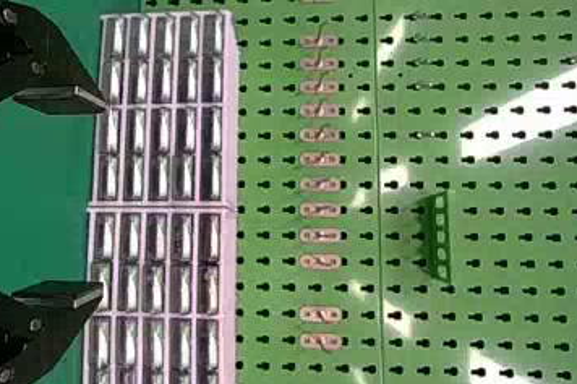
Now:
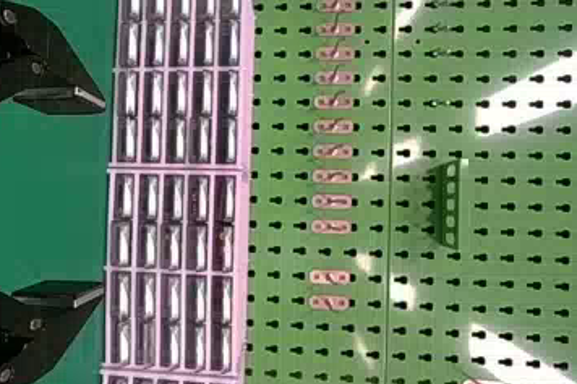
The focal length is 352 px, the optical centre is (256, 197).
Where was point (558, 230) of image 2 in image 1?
[551, 261]
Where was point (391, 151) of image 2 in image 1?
[378, 183]
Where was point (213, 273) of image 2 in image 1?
[198, 315]
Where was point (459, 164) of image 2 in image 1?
[447, 195]
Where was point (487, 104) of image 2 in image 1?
[471, 135]
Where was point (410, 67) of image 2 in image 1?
[394, 99]
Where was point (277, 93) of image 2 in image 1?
[263, 126]
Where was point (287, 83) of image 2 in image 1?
[273, 116]
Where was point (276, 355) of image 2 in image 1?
out of view
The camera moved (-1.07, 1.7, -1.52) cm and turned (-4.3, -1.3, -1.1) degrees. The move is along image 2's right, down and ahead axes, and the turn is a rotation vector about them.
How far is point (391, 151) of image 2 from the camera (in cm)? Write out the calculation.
Match in image 1: (378, 183)
Lens distortion: small
Without the rotation = (378, 183) rotated by (4.3, 1.3, 1.1) degrees = (388, 159)
Parallax in y = 159 - 151 = 8 px, too small to triangulate
Estimated depth ~ 69.1 cm
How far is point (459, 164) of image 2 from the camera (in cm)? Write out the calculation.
Match in image 1: (447, 195)
Lens distortion: small
Without the rotation = (447, 195) rotated by (4.3, 1.3, 1.1) degrees = (458, 172)
Parallax in y = 172 - 164 = 8 px, too small to triangulate
Estimated depth ~ 61.8 cm
